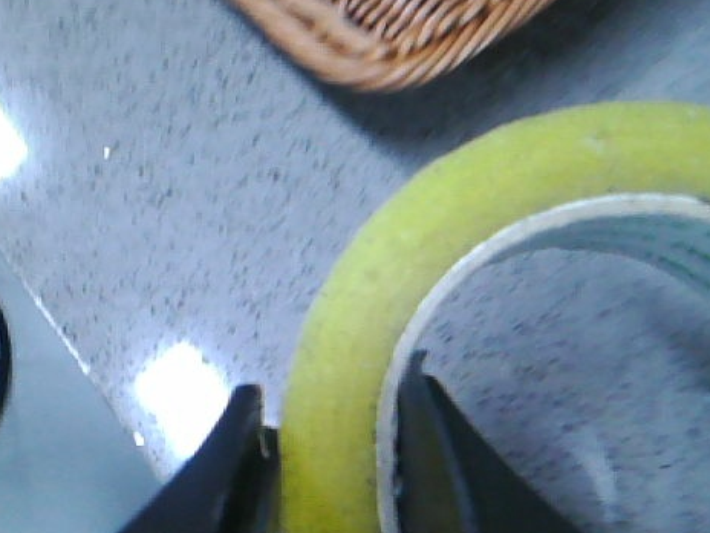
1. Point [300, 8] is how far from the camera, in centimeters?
Around 23.0 cm.
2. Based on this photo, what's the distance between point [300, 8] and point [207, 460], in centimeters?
approx 17.4 cm
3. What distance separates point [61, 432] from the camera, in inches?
It's about 45.7 in away.
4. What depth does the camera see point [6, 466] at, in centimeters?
Depth: 115.4 cm.
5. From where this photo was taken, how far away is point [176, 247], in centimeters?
I'd say 27.6 cm.
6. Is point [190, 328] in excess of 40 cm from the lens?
nope
